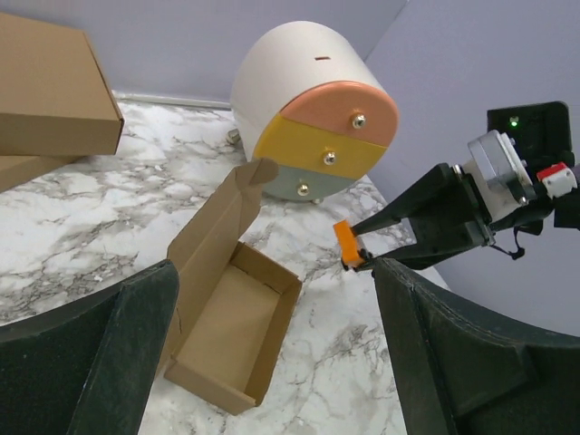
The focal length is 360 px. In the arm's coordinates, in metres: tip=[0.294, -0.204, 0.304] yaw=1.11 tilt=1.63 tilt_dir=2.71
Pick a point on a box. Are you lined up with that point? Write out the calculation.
Box: pixel (238, 296)
Going straight down, the gripper lands at: (130, 428)
Error right in the picture ≈ 0.091 m
Error up in the picture ≈ 0.170 m
Picture right, in the arm's axes = (cos(yaw), sin(yaw)) = (cos(1.11), sin(1.11)) = (0.445, 0.896)
Picture up, in the arm's axes = (-sin(yaw), cos(yaw)) = (-0.896, 0.445)
Move = error right × picture right + error up × picture up = 0.091 × (0.445, 0.896) + 0.170 × (-0.896, 0.445) = (-0.112, 0.157) m
New position = tip + move = (0.294, -0.204) + (-0.112, 0.157) = (0.182, -0.047) m
Length of the move = √((-0.112)² + 0.157²) = 0.193 m
Lined up (within 0.02 m)? 0.193 ≥ 0.02, so no
